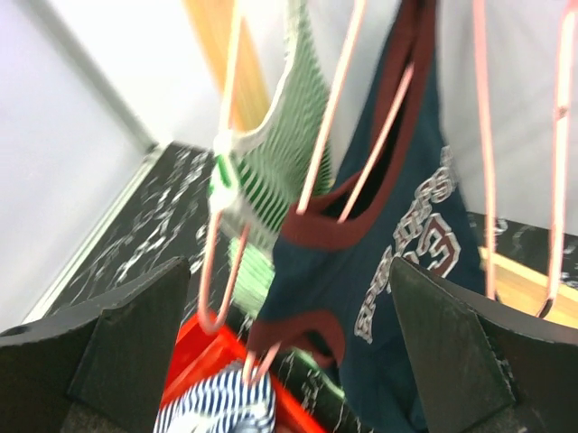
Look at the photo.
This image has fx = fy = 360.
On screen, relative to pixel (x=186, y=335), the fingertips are higher.
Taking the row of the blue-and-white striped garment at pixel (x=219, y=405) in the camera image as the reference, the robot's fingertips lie above it.
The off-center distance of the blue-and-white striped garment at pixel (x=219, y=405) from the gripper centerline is 86 mm to the left.
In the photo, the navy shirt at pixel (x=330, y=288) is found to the right of the gripper.
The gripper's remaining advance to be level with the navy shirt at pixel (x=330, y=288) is 36 mm.
